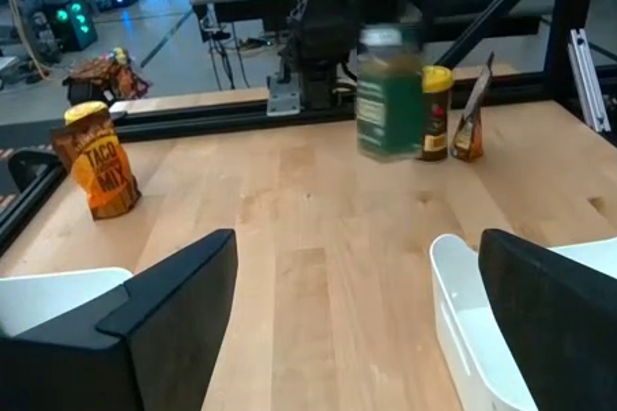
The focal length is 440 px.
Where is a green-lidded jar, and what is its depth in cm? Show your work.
Pixel: (390, 105)
Endpoints: (387, 26), (392, 158)
Size in pixels = √((392 − 387)² + (158 − 26)²) = 132 px
Physical size ≈ 10.4 cm
Depth = focal length × physical size / size in pixels = 440 × 10.4 / 132 = 34.7 cm
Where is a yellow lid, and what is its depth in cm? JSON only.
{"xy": [439, 79], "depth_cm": 49.7}
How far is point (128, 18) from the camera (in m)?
4.807
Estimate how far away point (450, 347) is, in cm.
29.5
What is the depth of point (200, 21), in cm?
98.5
